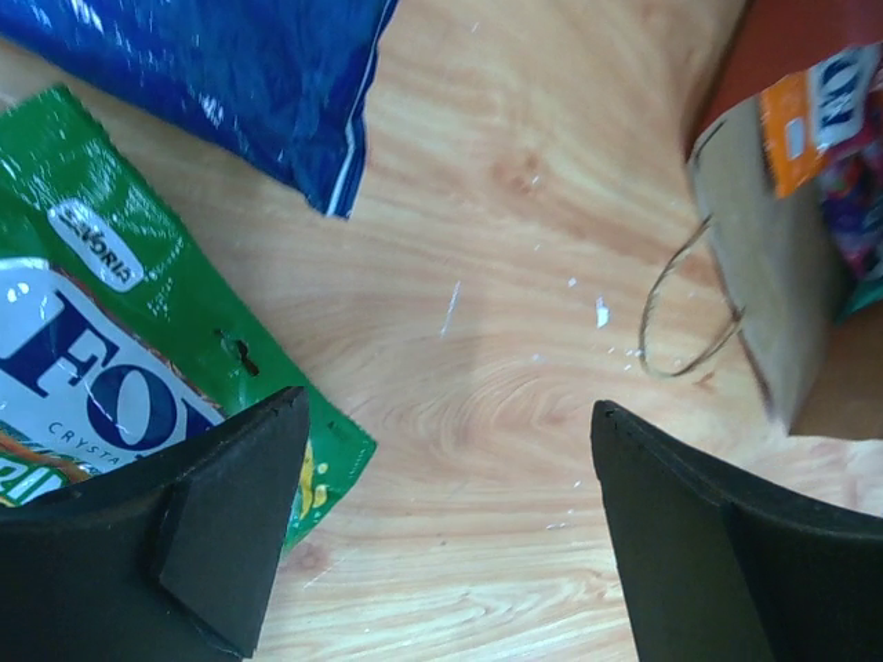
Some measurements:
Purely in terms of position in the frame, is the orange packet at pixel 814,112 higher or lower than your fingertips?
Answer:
Higher
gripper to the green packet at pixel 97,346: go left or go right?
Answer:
left
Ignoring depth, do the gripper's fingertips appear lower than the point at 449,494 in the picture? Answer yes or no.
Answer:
No
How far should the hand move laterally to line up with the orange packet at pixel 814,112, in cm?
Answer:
right 21.9
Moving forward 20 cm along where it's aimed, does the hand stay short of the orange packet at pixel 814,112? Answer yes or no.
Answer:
Yes
